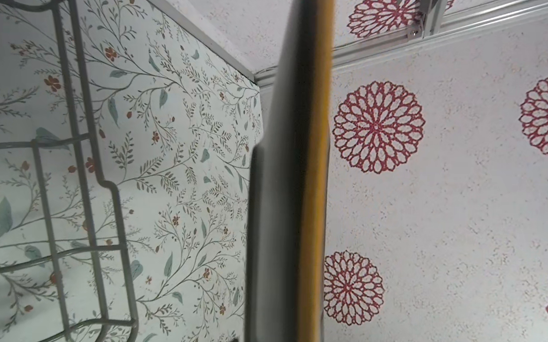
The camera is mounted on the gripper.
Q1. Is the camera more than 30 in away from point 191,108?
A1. Nope

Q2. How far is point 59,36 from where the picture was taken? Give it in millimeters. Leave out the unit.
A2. 314

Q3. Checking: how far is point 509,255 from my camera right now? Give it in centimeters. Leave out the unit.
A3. 64.0

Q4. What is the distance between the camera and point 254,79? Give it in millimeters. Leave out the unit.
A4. 833

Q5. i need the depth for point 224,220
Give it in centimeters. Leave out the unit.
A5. 55.7

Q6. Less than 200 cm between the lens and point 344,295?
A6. Yep

